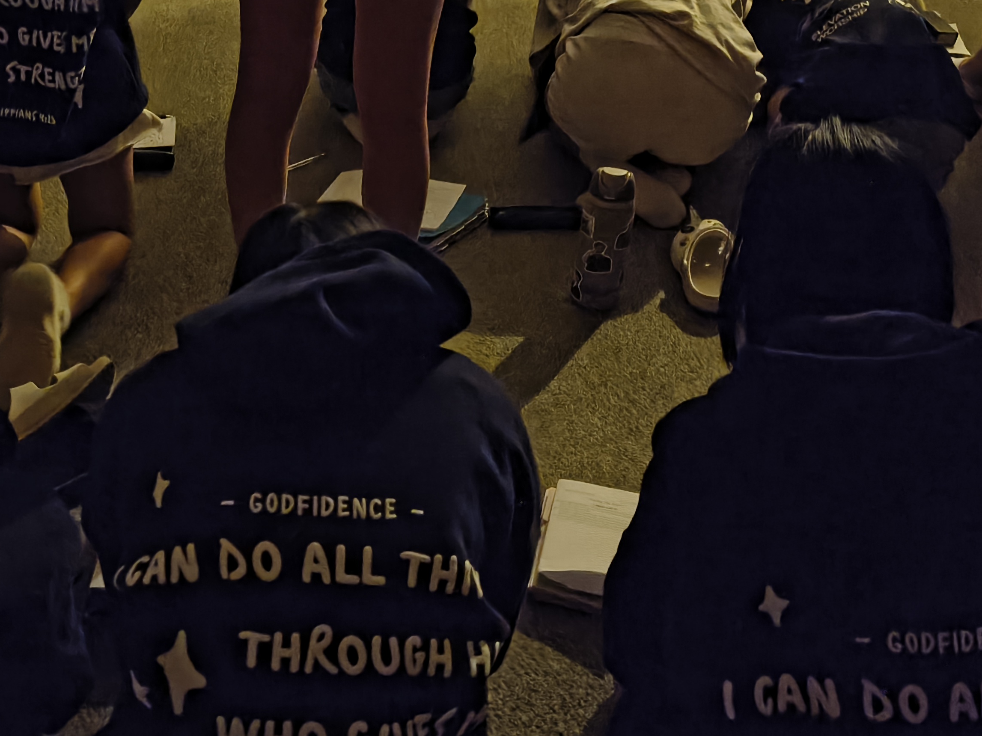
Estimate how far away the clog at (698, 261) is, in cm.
235.9
